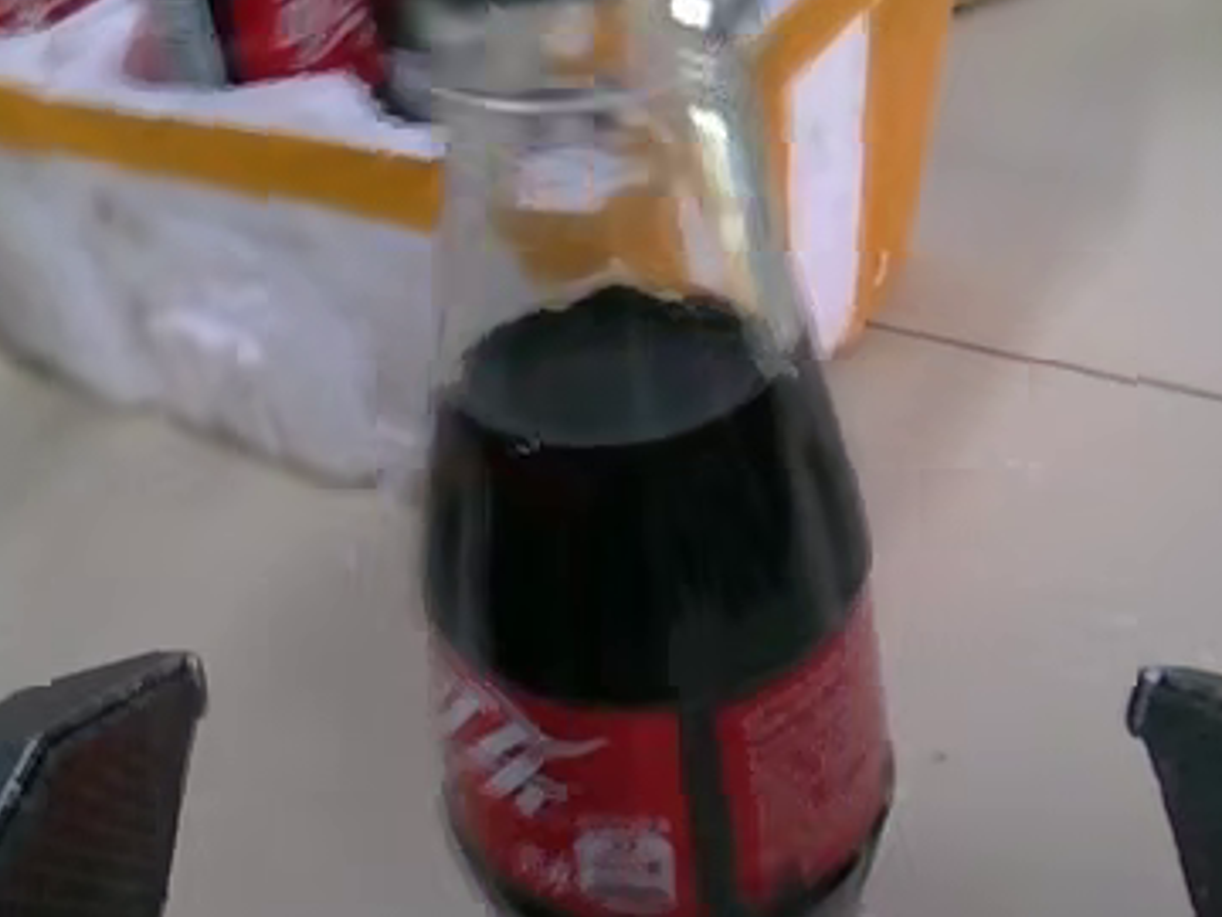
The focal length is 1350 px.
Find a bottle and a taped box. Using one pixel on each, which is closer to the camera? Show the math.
Bottle: at (646, 545), depth: about 13.1 cm
Taped box: at (201, 256), depth: about 29.8 cm
Comparison: 13.1 < 29.8
Closer: bottle
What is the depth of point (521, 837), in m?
0.153
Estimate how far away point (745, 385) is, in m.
0.132
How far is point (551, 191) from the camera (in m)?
0.119
